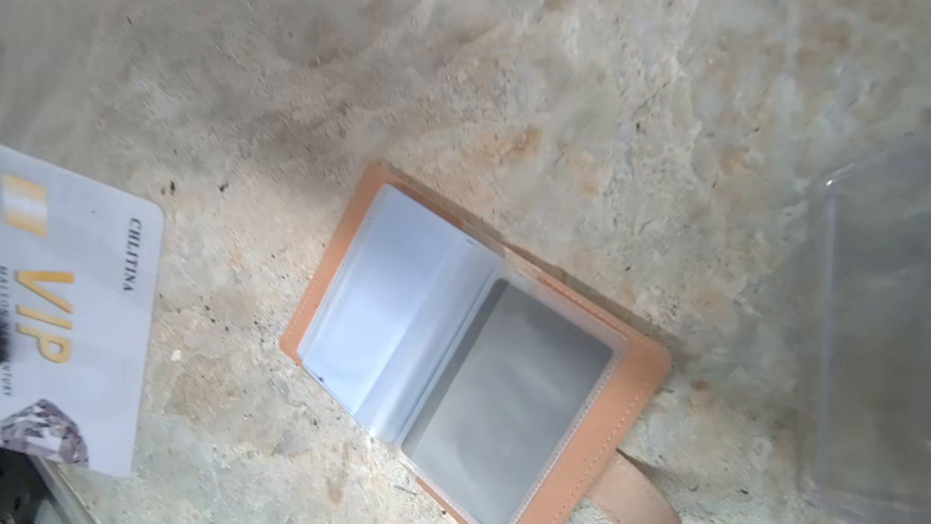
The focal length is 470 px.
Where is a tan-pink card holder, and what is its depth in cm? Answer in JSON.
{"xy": [638, 365], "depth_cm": 18.3}
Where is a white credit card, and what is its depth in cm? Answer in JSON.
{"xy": [25, 293], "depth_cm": 12.4}
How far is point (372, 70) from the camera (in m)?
0.255
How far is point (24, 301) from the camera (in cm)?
12.5
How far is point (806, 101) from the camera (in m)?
0.170
